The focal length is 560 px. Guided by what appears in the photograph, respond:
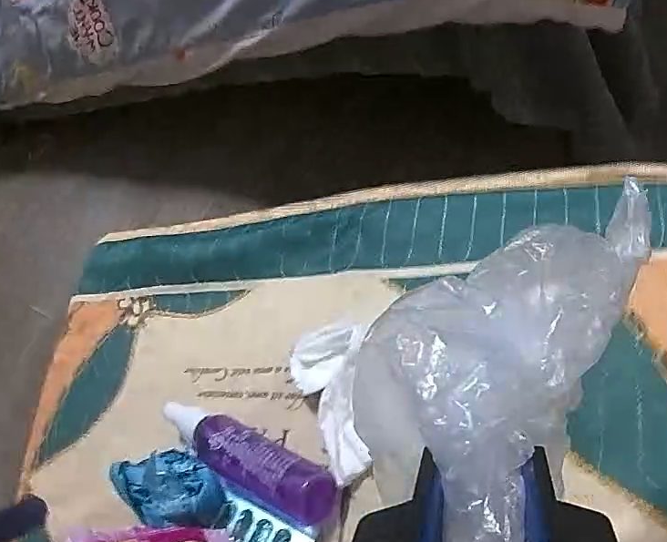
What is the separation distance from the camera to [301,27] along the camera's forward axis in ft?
1.754

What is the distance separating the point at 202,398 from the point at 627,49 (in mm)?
481

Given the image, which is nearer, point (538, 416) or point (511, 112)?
point (538, 416)

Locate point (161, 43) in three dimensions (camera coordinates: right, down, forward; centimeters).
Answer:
(-25.3, -31.3, 71.2)

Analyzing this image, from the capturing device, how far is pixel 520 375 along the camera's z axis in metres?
0.107

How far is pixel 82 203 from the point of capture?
106.9cm

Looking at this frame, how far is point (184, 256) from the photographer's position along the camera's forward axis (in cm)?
42.2

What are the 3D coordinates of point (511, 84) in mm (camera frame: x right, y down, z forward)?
(159, -181, 493)

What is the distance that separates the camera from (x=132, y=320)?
0.427 m

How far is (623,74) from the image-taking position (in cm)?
47.8

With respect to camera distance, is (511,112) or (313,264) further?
(511,112)

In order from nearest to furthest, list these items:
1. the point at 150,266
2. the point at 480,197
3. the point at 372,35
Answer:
the point at 480,197 → the point at 150,266 → the point at 372,35

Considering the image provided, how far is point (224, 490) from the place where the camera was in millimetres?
299

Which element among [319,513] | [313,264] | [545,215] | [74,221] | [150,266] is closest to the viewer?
[319,513]

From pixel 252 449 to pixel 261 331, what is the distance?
94 millimetres

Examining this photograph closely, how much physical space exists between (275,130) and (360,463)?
70.8cm

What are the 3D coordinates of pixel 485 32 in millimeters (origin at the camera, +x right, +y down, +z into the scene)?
(125, -220, 464)

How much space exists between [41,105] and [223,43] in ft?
2.796

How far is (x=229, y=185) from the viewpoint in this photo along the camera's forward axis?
865mm

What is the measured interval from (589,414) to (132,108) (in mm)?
1209

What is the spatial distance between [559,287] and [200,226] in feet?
1.188

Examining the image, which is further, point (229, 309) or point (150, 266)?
point (150, 266)

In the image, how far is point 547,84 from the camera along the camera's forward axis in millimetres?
486
